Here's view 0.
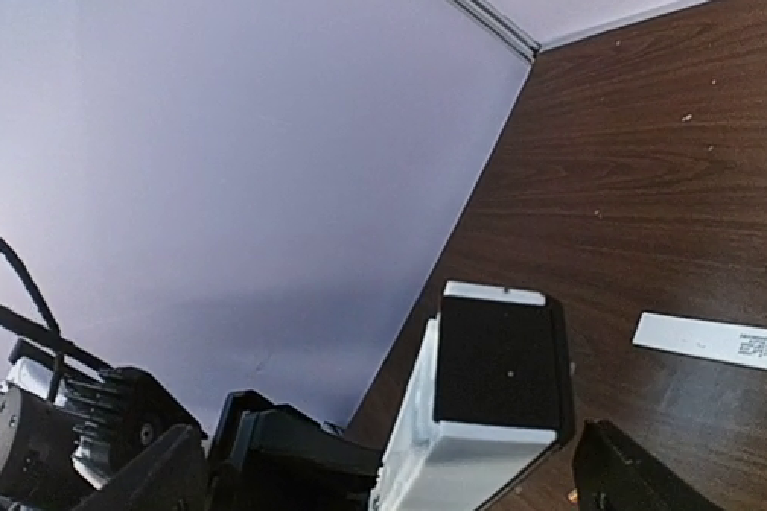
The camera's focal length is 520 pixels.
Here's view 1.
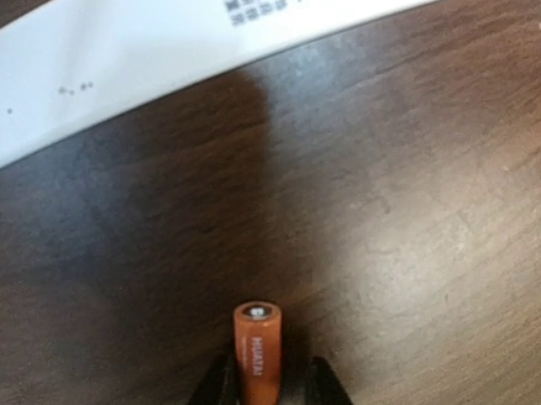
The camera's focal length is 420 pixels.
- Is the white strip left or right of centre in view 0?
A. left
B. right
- B
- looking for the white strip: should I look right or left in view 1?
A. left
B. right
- A
